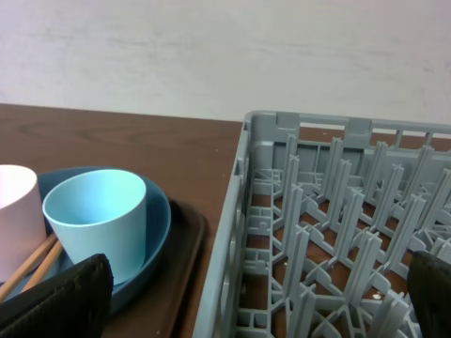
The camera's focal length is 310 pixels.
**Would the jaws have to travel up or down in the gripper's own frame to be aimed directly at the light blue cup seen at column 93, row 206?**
down

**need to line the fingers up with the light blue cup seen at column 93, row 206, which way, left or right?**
left

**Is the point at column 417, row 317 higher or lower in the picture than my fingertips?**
lower

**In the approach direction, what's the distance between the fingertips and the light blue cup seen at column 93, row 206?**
about 16.6 centimetres

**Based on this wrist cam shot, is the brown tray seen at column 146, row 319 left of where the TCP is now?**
yes

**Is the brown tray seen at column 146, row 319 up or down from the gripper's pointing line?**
down

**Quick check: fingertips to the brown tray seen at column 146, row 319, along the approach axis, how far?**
about 10.0 centimetres

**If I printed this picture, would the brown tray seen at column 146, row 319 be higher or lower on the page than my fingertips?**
lower

